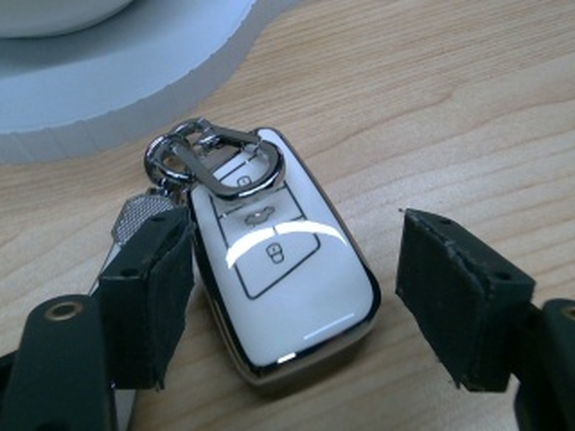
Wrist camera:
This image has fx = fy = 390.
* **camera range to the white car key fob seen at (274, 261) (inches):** 4
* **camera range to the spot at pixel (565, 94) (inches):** 6
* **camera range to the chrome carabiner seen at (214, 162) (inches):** 4
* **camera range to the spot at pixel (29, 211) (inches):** 5
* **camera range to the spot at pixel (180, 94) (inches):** 5
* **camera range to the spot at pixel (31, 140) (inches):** 5
